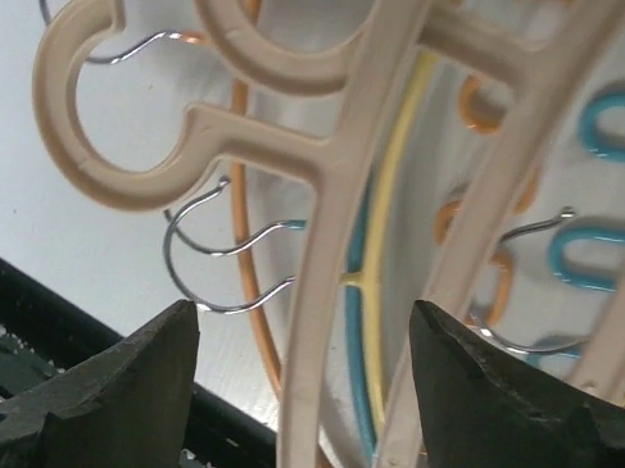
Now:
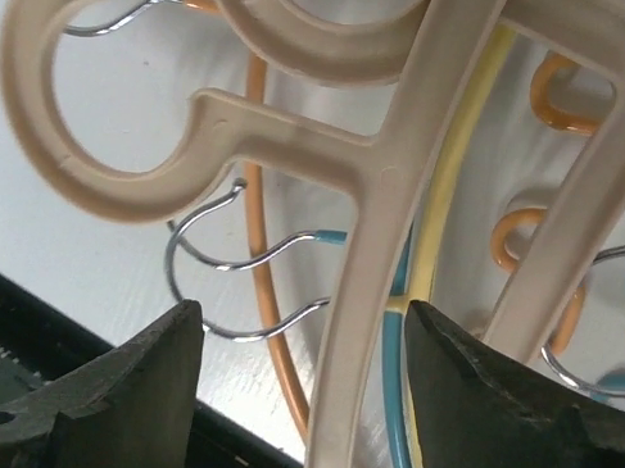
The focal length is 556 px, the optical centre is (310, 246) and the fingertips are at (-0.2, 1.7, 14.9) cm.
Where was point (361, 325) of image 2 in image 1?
[322, 295]
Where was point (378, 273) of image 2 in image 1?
[333, 250]
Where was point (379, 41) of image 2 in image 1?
[330, 64]
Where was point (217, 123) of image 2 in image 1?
[205, 130]
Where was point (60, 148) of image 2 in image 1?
[80, 152]
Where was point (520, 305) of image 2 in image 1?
[449, 273]
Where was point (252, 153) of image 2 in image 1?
[232, 152]
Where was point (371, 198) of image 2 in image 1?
[327, 186]
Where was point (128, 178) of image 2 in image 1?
[134, 176]
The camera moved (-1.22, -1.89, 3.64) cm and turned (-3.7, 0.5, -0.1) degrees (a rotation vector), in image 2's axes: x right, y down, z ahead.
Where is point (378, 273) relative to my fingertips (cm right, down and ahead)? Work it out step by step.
In image 1: (333, 250)
Lens distortion: small
Without the rotation = (333, 250) rotated by (3.7, -0.5, 0.1) degrees = (328, 214)
Parallax in y = 214 - 273 = -59 px
Pixels from centre = 214 - 246 = -32 px
Depth = (focal length × move down - pixels from centre × move ahead) / parallax = (556 × (-1.89) - (-32) × 3.64) / (-59) = (-1050.84 - (-116.48)) / (-59) = -934.36 / (-59) = 15.8 cm
Right of the camera = (x - centre x) × depth / focal length = (378 - 310) × 15.8 / 556 = 1.9 cm
Down from the camera = (y - centre y) × depth / focal length = (273 - 246) × 15.8 / 556 = 0.8 cm
From the fingertips = (right, down, depth) - fingertips = (1.9, 0.8, 15.8) - (-0.2, 1.7, 14.9) = (2.1, -0.9, 0.9) cm
Between the fingers? maybe
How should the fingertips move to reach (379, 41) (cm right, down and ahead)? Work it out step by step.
In image 1: (330, 64)
Lens distortion: small
Without the rotation = (330, 64) rotated by (3.7, -0.5, 0.1) degrees = (326, 23)
Parallax in x = 326 - 379 = -53 px
Pixels from centre = 326 - 310 = 16 px
Depth = (focal length × move right - pixels from centre × move ahead) / parallax = (556 × (-1.22) - 16 × 3.64) / (-53) = (-678.32 - 58.24) / (-53) = -736.56 / (-53) = 13.9 cm
Right of the camera = (x - centre x) × depth / focal length = (379 - 310) × 13.9 / 556 = 1.7 cm
Down from the camera = (y - centre y) × depth / focal length = (41 - 246) × 13.9 / 556 = -5.1 cm
From the fingertips = (right, down, depth) - fingertips = (1.7, -5.1, 13.9) - (-0.2, 1.7, 14.9) = (1.9, -6.8, -1.0) cm
Between the fingers? no
